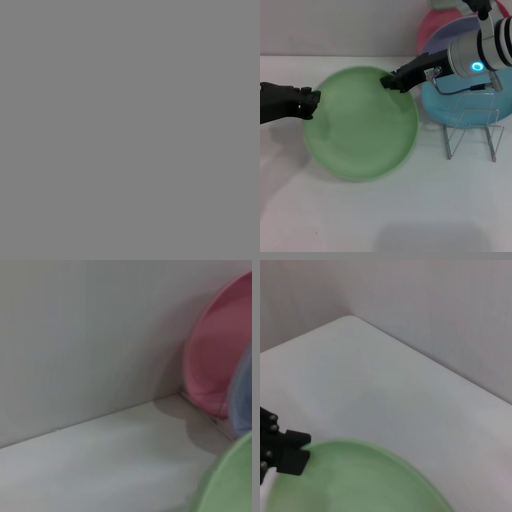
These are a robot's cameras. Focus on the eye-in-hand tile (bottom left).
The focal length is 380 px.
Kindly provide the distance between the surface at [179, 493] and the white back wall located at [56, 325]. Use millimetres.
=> roughly 218 millimetres
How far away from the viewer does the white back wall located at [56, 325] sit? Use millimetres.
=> About 378 millimetres.
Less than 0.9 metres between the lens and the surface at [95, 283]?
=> yes
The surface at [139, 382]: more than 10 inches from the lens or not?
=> yes
